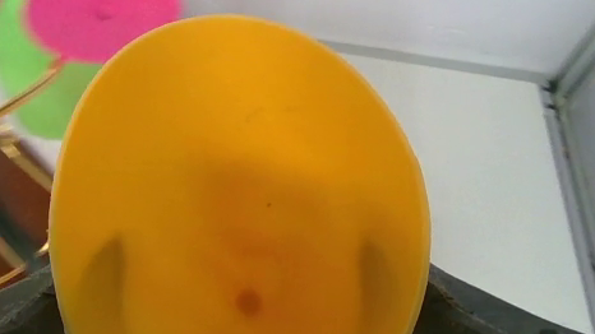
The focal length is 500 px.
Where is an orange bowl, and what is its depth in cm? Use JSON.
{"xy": [240, 212], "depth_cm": 13.8}
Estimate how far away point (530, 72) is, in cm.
63.6
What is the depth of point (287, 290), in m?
0.135
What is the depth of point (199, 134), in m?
0.128
